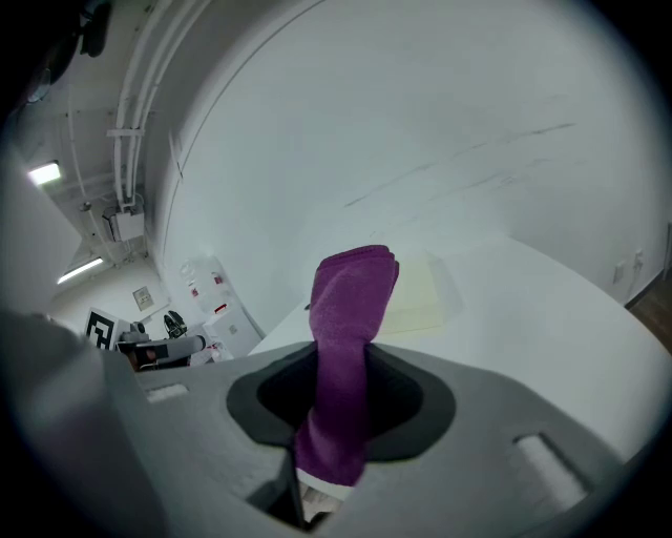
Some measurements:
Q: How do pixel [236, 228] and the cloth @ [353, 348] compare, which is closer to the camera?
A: The cloth @ [353, 348] is closer to the camera.
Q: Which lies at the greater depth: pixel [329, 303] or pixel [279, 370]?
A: Pixel [329, 303] sits farther back.
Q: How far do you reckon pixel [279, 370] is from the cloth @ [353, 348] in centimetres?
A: roughly 4.9 centimetres
